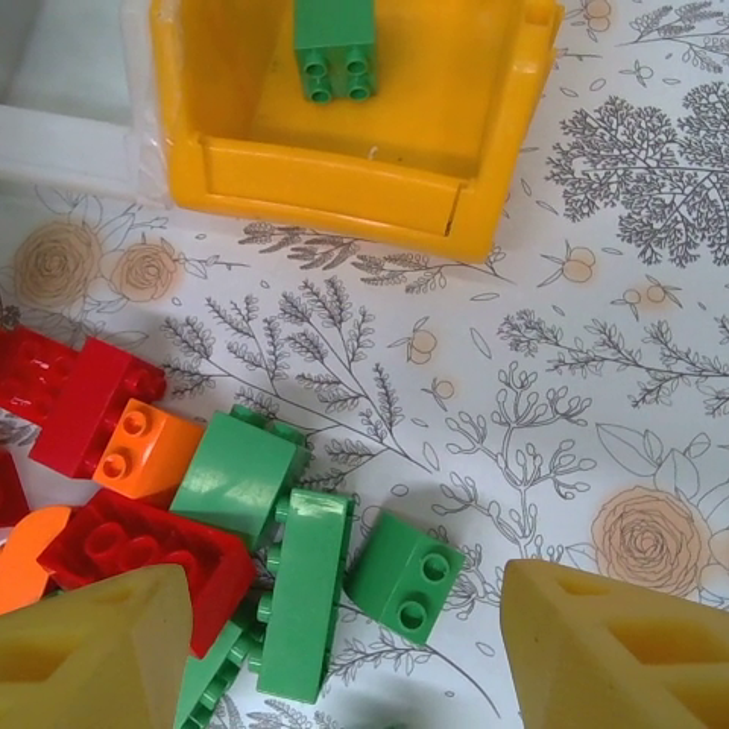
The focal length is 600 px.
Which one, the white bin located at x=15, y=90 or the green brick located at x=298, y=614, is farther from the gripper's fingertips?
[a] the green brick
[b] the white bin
[b]
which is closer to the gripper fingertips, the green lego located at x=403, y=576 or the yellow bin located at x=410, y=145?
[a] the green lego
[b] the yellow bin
[a]
